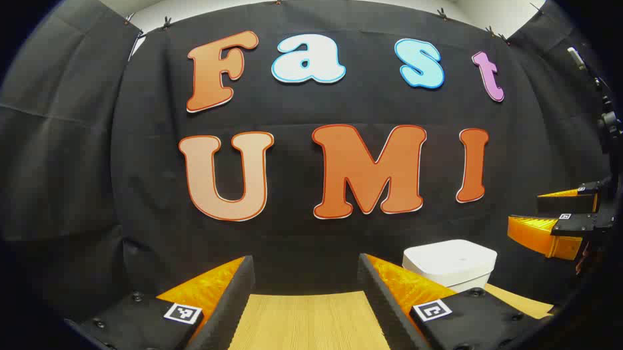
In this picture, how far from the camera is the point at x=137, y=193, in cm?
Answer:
57.7cm.
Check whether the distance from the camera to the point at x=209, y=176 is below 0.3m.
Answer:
No.
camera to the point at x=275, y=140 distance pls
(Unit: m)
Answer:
0.573m.
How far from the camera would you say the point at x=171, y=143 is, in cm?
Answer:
59.1cm.
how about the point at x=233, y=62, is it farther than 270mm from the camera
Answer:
Yes.
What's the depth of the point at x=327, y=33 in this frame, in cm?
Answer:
56.4cm.
